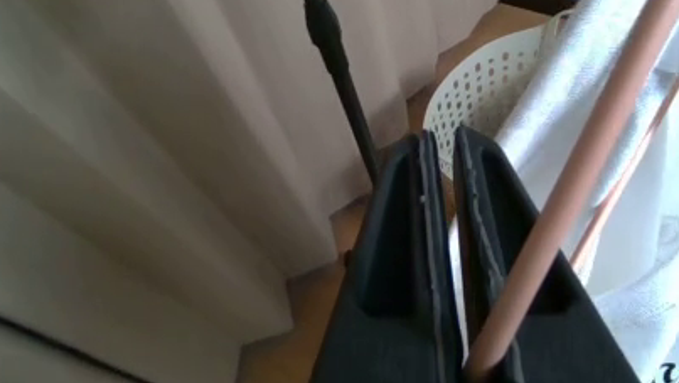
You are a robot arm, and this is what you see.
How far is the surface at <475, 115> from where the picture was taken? about 131.9 centimetres
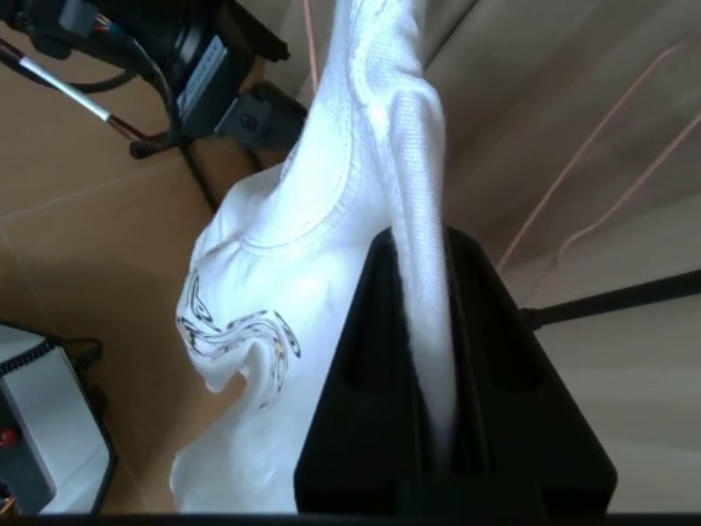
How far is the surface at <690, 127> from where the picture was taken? about 53.4 centimetres
